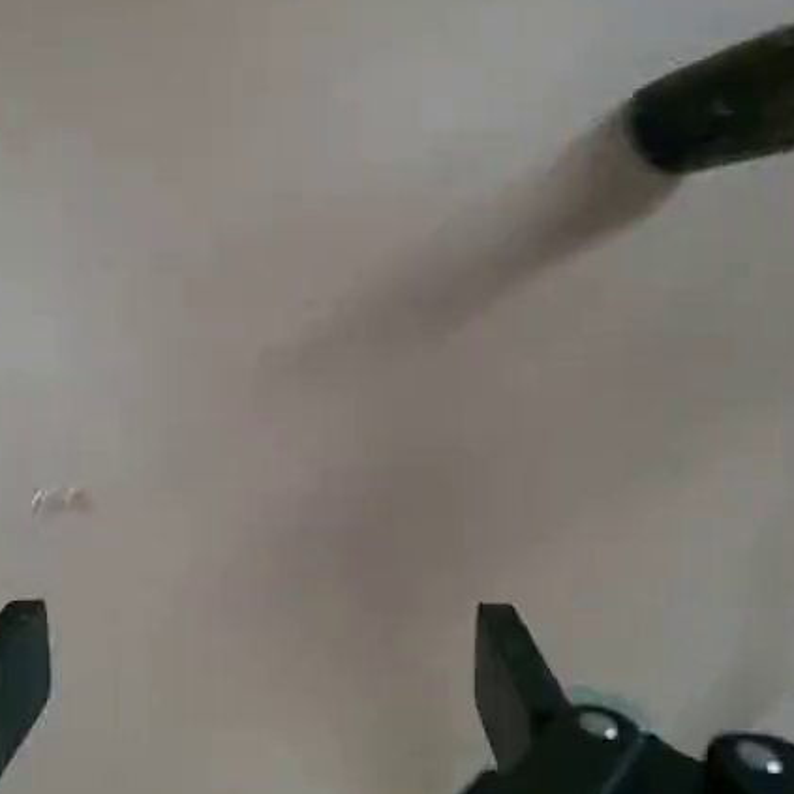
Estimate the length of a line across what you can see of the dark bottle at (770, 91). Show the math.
True size ≈ 8.3 cm
Endpoints: (751, 39), (792, 148)
Size in pixels = √((792 − 751)² + (148 − 39)²) = 116 px
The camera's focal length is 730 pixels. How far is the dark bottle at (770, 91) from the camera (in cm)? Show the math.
Distance = focal length × true size ÷ size in pixels = 730 × 8.3 ÷ 116 = 52.2 cm
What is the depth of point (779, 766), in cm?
8.6
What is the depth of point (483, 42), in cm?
58.9
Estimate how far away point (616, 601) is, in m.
0.68
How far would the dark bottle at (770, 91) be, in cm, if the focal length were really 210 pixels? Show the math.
Distance = focal length × true size ÷ size in pixels = 210 × 8.3 ÷ 116 = 15.0 cm
